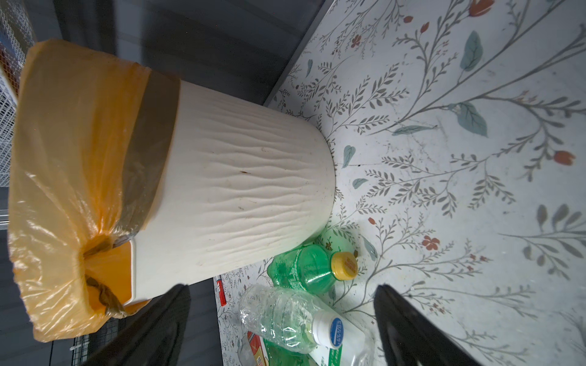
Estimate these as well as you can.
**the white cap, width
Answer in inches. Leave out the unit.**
1.4

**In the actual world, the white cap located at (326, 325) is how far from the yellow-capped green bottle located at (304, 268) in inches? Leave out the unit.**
2.7

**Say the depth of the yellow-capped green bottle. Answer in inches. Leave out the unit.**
10.8

